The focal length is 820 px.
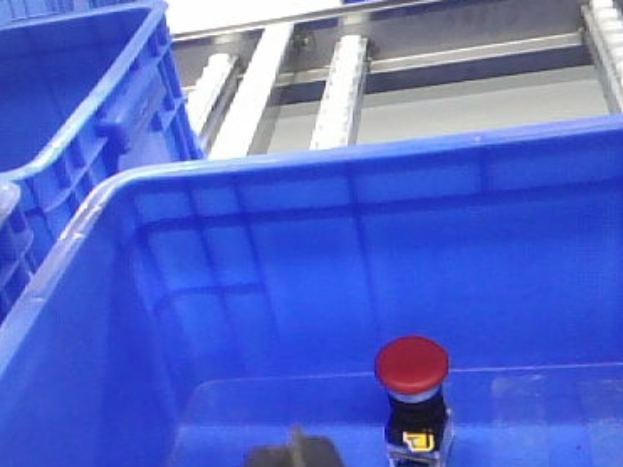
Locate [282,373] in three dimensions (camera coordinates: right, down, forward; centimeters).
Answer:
(-1.9, 9.2, 53.9)

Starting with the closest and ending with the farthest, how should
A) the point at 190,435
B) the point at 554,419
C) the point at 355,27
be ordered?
1. the point at 554,419
2. the point at 190,435
3. the point at 355,27

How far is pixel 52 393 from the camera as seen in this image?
1.234ft

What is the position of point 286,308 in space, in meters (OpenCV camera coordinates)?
(-0.016, 0.046, 0.508)

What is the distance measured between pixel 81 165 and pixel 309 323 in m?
0.190

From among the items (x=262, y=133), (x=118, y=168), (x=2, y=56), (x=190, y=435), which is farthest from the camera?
(x=262, y=133)

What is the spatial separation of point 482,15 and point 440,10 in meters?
0.053

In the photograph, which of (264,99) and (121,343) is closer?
(121,343)

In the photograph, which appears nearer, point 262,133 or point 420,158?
point 420,158

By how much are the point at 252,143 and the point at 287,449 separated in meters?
0.743

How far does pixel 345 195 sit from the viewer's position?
0.457 metres

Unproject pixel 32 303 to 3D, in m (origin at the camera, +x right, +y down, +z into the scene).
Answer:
(-0.131, 0.033, 0.382)

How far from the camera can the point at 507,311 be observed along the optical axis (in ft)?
1.601

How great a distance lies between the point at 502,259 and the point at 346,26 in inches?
27.30

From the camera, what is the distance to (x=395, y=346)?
43.9 cm

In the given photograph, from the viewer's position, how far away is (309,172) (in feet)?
1.482

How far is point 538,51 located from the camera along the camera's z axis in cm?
106.3

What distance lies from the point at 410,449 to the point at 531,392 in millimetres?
99

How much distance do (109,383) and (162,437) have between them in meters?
0.077

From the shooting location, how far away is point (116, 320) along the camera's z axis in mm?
451

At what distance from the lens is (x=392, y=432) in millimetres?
451

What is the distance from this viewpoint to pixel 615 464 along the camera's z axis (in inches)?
17.64

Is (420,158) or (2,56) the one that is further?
(2,56)
